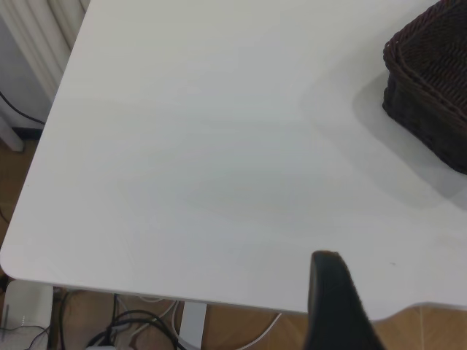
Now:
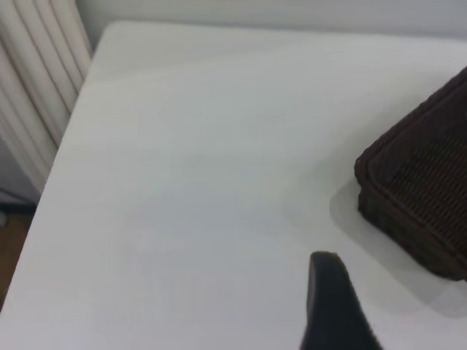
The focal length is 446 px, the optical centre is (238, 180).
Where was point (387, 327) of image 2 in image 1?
[405, 218]
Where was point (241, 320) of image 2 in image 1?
[257, 205]
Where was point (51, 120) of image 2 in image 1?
[66, 21]
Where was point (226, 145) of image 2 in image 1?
[247, 40]
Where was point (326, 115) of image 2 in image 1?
[354, 14]
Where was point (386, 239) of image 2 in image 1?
[409, 136]
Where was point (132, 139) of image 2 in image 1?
[150, 30]
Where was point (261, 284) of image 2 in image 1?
[278, 174]
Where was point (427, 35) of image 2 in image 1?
out of view
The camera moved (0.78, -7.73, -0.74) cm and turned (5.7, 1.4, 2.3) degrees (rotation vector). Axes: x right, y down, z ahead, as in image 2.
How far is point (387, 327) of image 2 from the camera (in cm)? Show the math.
Match in image 1: (405, 218)
Lens distortion: small
Without the rotation = (405, 218) rotated by (-5.7, -1.4, -2.3) degrees = (397, 256)
Shift in y = 256 − 327 = -71 px
Pixels from centre = 256 − 180 = 76 px
Depth = (focal length × move down − pixels from centre × move ahead) / shift = (446 × (-7.73) − 76 × (-0.74)) / (-71) = (-3447.58 − (-56.24)) / (-71) = -3391.34 / (-71) = 47.8 cm
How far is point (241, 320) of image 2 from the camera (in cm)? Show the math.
Match in image 1: (257, 205)
Lens distortion: small
Without the rotation = (257, 205) rotated by (-5.7, -1.4, -2.3) degrees = (248, 249)
Shift in y = 249 − 320 = -71 px
Pixels from centre = 249 − 180 = 69 px
Depth = (focal length × move down − pixels from centre × move ahead) / shift = (446 × (-7.73) − 69 × (-0.74)) / (-71) = (-3447.58 − (-51.06)) / (-71) = -3396.52 / (-71) = 47.8 cm
